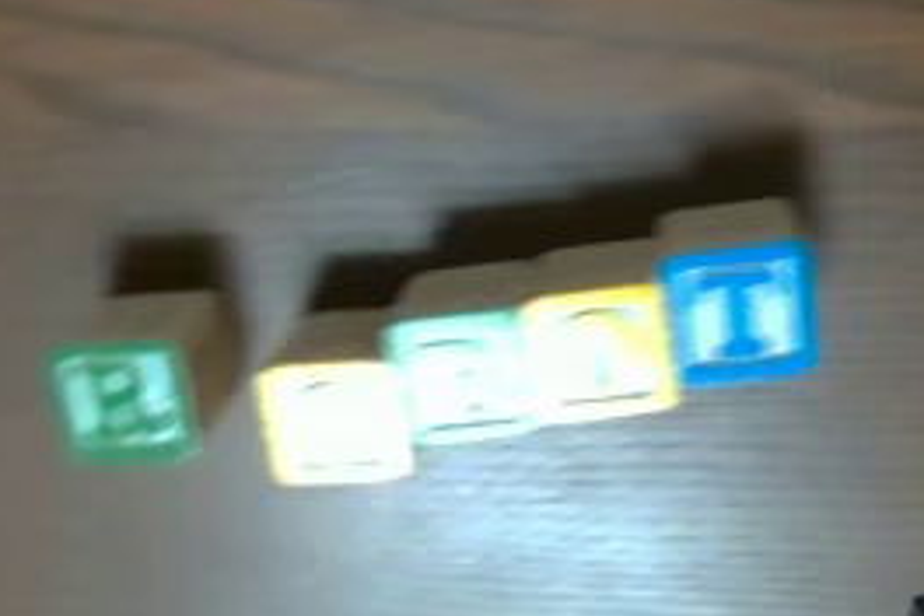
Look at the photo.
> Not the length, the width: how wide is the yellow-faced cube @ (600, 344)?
3.0 centimeters, roughly.
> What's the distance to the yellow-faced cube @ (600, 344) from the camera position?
Looks like 24.2 centimeters.
